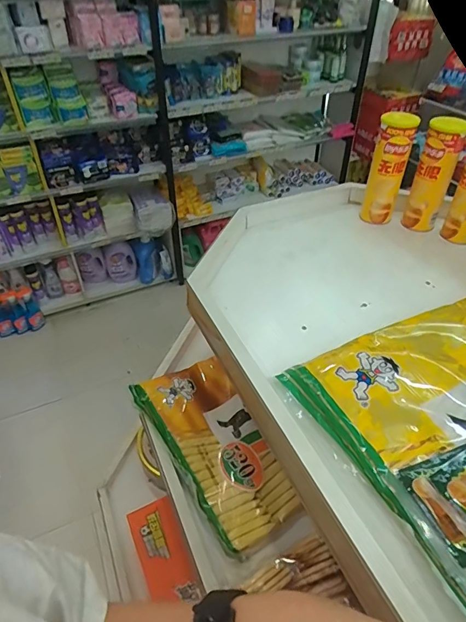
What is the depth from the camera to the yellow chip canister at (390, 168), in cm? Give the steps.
Edges: (402, 111), (368, 223)
Actual size across the view ≈ 23.4 cm
Apparent size = √((402 - 368)² + (223 - 111)²) = 117 px
Focal length ≈ 410 px
Depth = focal length · actual size / apparent size = 410 · 23.4 / 117 = 82.0 cm
